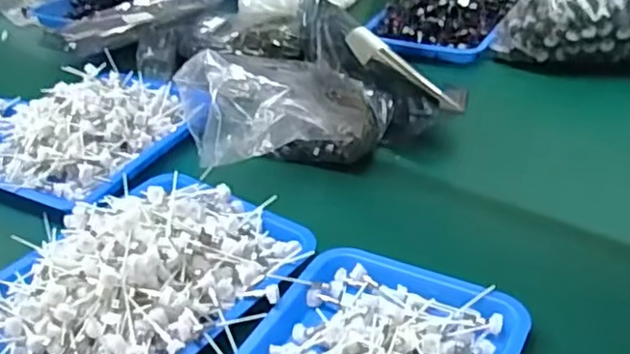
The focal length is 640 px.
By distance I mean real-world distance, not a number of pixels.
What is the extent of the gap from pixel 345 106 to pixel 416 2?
1.426 ft

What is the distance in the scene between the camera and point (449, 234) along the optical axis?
2.724 feet

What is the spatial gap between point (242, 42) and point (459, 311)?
64.3cm

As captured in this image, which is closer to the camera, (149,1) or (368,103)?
(368,103)

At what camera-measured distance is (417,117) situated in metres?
0.947

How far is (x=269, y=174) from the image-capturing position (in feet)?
2.868

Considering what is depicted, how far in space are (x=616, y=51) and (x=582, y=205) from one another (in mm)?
353

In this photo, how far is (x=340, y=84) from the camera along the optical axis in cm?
93.7

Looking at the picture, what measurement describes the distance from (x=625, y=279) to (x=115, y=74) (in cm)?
77.1

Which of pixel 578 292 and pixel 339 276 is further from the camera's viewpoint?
pixel 578 292

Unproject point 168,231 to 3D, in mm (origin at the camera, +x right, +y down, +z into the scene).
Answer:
(-153, 58, 658)

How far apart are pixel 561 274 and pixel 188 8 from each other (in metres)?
0.851

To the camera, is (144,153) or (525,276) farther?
(144,153)

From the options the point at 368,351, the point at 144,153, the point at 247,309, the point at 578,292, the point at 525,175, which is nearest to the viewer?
the point at 368,351

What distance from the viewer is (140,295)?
607mm

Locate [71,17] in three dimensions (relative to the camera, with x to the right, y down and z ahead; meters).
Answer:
(-0.518, -0.330, 1.389)

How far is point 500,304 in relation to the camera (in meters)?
0.620

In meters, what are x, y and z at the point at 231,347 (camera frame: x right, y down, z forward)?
(-0.079, 0.162, 0.586)

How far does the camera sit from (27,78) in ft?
4.223

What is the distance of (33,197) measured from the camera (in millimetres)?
850

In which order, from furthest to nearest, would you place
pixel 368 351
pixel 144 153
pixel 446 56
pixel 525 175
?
pixel 525 175
pixel 446 56
pixel 144 153
pixel 368 351

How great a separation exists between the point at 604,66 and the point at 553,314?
497mm

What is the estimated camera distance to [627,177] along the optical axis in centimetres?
125.2
